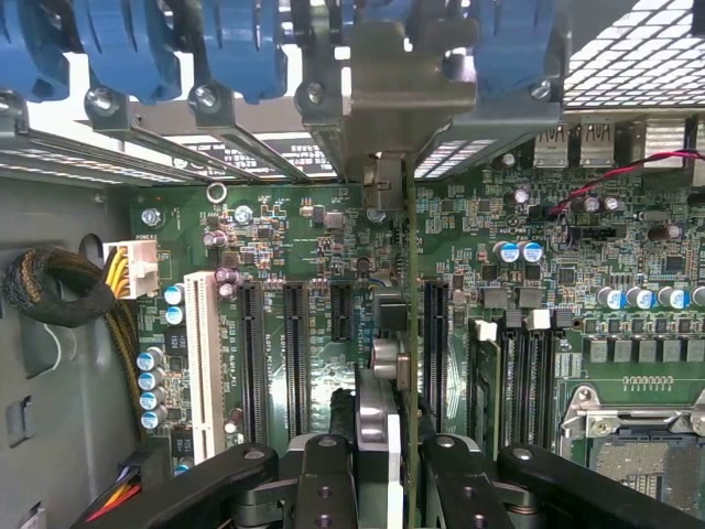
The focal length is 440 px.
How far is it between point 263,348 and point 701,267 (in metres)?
0.20

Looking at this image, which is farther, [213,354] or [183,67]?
[213,354]

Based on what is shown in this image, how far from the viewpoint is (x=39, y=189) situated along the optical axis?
15.0 centimetres

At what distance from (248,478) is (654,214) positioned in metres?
0.19

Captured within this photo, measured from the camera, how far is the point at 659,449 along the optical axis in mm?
193

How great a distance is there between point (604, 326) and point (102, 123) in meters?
0.20

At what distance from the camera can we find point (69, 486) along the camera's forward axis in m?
0.17

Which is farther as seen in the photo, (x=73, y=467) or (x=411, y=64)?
(x=73, y=467)

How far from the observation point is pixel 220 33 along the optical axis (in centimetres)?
6.6

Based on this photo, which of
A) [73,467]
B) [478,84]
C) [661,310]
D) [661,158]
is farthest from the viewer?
[661,310]

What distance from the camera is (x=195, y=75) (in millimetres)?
78

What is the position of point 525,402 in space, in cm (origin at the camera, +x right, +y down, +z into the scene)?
(7.8, 6.0, 19.3)

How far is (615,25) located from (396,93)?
0.05 m

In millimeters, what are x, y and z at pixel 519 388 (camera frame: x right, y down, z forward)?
(75, 53, 193)

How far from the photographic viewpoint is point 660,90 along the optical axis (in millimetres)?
127

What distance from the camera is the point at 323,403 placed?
0.20 m

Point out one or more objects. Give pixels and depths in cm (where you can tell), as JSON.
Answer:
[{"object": "gpu", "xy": [410, 332]}, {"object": "motherboard", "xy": [307, 276], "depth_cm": 19.3}]

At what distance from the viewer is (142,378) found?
0.628 feet
